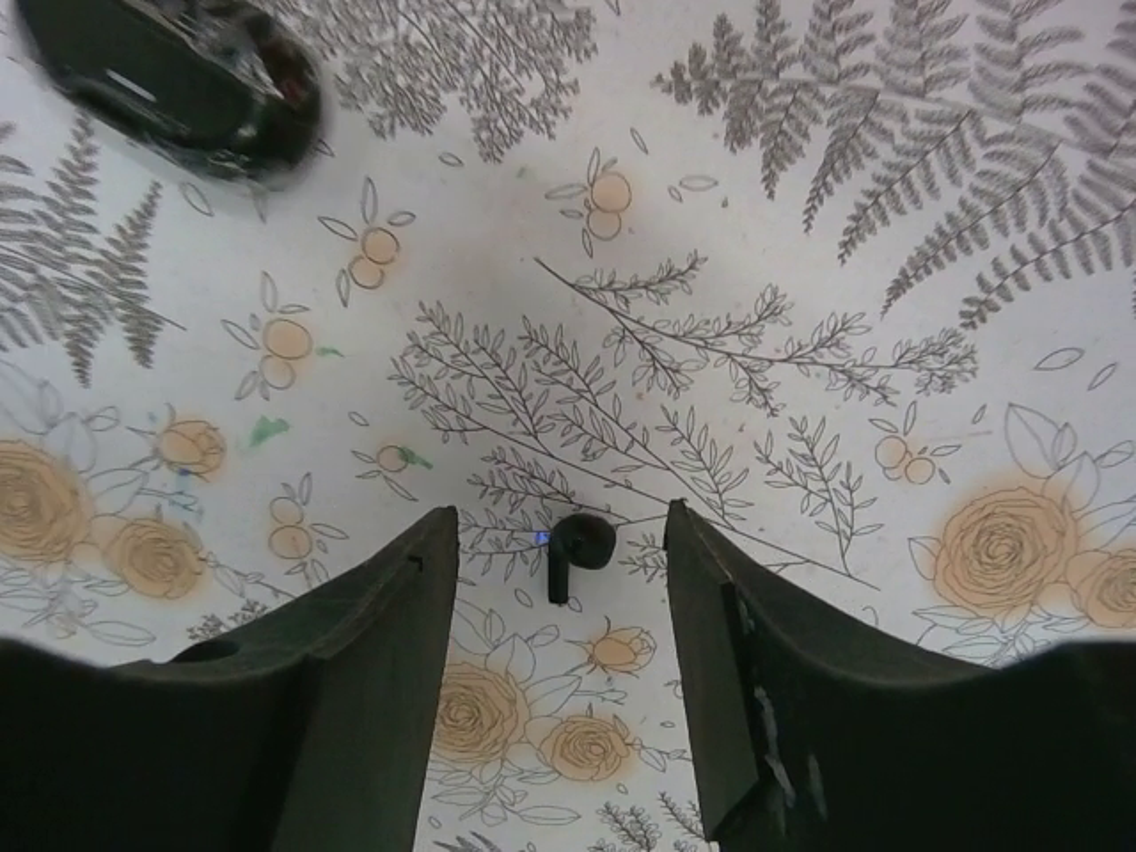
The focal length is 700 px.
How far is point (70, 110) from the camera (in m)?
0.172
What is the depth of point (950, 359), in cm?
18.7
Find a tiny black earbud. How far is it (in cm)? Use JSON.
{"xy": [581, 542], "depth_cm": 20.2}
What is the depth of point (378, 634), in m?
0.087
